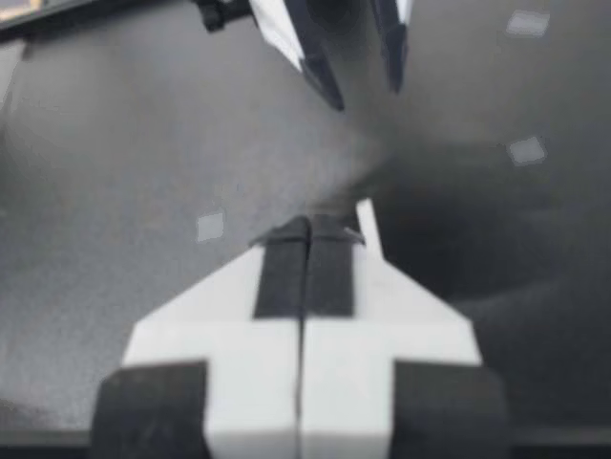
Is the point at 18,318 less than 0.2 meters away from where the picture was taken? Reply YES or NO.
NO

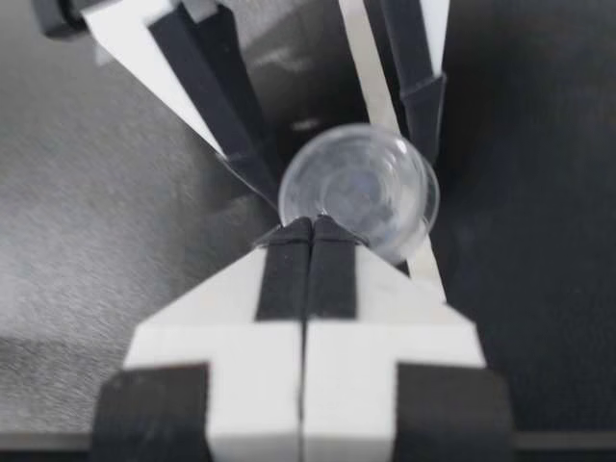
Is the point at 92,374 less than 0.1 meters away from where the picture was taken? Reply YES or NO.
NO

